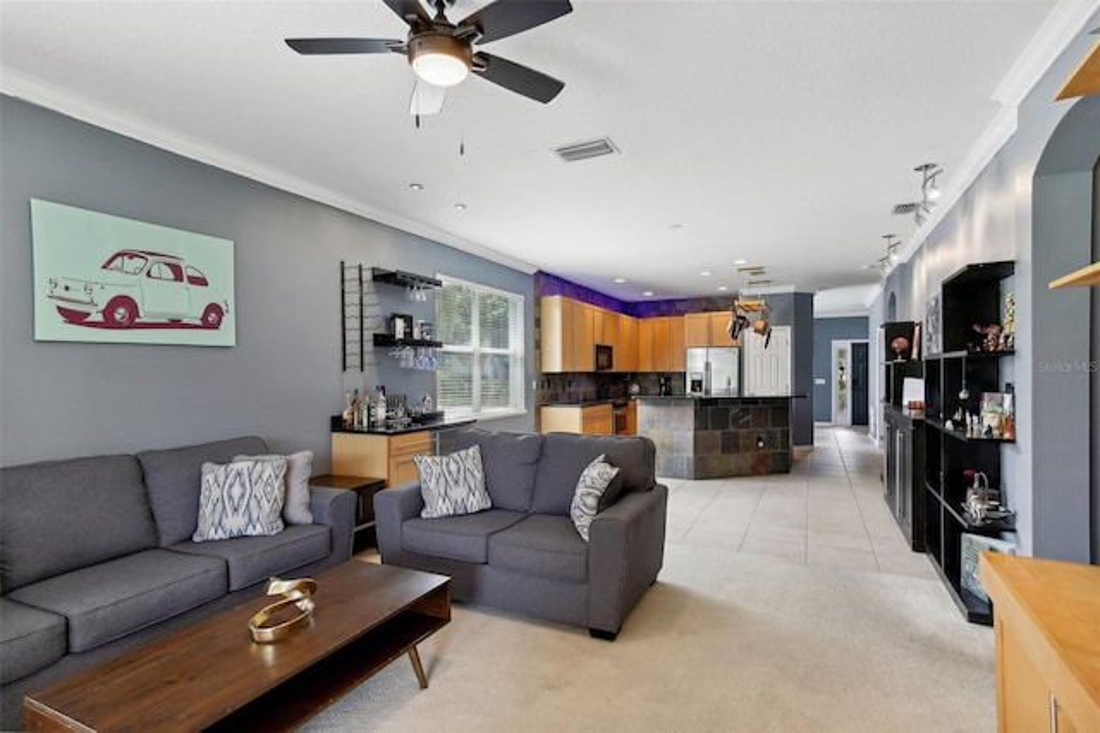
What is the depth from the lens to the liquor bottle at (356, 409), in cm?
437.1
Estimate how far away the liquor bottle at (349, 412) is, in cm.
433.6
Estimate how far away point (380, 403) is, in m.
4.451
